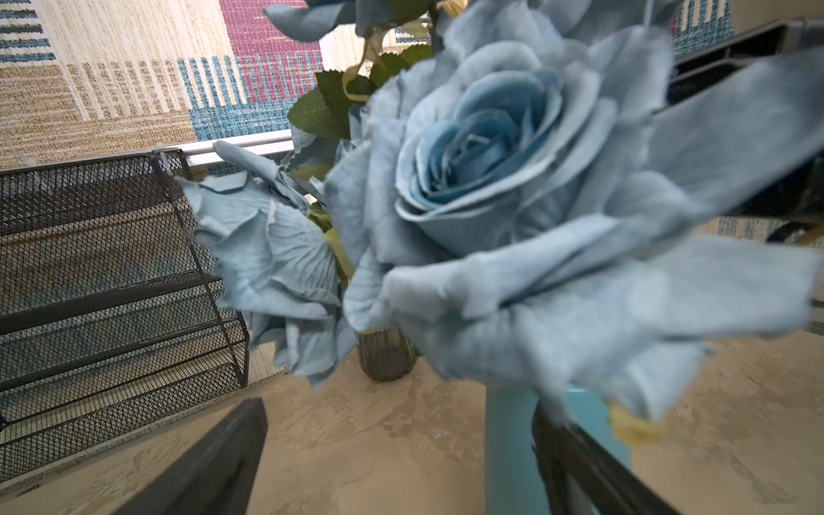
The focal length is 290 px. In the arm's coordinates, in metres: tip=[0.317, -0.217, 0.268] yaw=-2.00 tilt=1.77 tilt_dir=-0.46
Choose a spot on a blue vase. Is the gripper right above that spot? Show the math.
Blue vase: pixel (513, 490)
Going straight down, the gripper lands: below the image
Gap right in the image ≈ 0.051 m
Gap up in the image ≈ 0.047 m
Image right, in the arm's axes = (cos(yaw), sin(yaw)) = (cos(-2.00), sin(-2.00)) = (-0.416, -0.909)
Image up, in the arm's axes = (-sin(yaw), cos(yaw)) = (0.909, -0.416)
Move = gap right · image right + gap up · image up = 0.051 · (-0.416, -0.909) + 0.047 · (0.909, -0.416) = (0.022, -0.066) m
New position = tip + move = (0.317, -0.217) + (0.022, -0.066) = (0.339, -0.283) m
Length of the move = √(0.022² + (-0.066)²) = 0.070 m
Lined up (within 0.02 m)? 0.070 ≥ 0.02, so no
